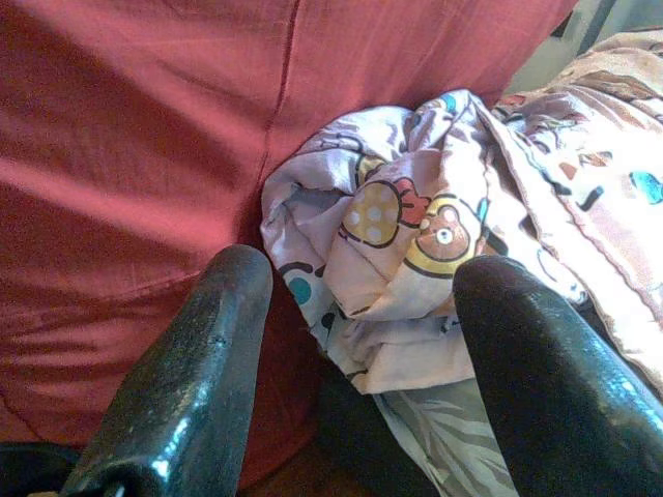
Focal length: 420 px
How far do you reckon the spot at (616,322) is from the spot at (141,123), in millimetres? 295 millimetres.
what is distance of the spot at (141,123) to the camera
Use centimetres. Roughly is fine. 19 centimetres.
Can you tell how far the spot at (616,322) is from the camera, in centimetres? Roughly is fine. 26 centimetres.
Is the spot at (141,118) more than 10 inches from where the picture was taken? No.
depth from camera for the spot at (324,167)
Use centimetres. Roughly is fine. 31 centimetres.
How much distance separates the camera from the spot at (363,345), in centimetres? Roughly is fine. 29 centimetres.
